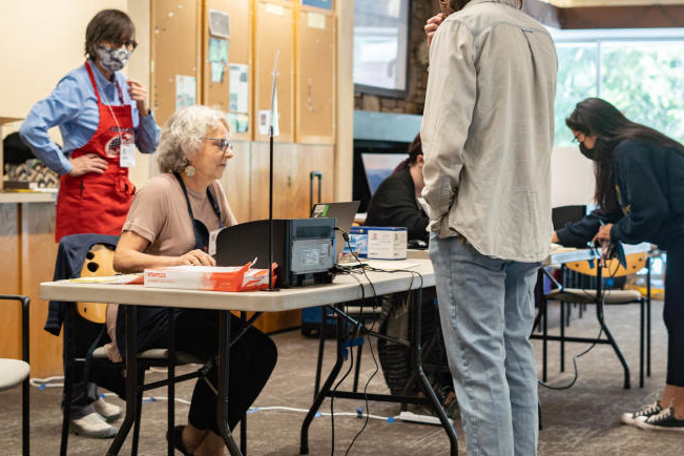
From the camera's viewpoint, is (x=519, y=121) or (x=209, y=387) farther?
(x=209, y=387)

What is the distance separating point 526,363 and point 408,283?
0.53 meters

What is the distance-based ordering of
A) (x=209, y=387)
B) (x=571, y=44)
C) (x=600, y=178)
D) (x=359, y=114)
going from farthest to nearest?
(x=571, y=44), (x=359, y=114), (x=600, y=178), (x=209, y=387)

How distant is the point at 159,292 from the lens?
2.91 metres

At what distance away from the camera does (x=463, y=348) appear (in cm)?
294

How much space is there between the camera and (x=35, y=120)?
179 inches

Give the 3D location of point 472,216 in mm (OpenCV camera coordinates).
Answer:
(337, -29, 2881)

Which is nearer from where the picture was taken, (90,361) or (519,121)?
(519,121)

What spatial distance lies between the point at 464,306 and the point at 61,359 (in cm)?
331

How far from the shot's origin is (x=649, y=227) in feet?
14.2

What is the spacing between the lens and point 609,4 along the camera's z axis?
38.0ft

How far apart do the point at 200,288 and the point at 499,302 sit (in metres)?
0.79

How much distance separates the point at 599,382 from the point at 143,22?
9.83 ft

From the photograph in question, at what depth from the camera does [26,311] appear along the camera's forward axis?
332cm

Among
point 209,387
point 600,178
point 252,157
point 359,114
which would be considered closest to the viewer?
point 209,387

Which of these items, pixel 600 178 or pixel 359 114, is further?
pixel 359 114

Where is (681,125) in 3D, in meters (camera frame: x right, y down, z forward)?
(3.57, -1.08, 11.68)

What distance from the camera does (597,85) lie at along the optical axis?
1190 centimetres

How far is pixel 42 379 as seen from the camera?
217 inches

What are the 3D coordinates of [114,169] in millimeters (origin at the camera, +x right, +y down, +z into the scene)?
(-962, -246, 4733)

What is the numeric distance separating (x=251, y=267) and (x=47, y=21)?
11.1 feet

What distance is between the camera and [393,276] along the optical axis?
338 cm

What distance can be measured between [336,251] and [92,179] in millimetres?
1761
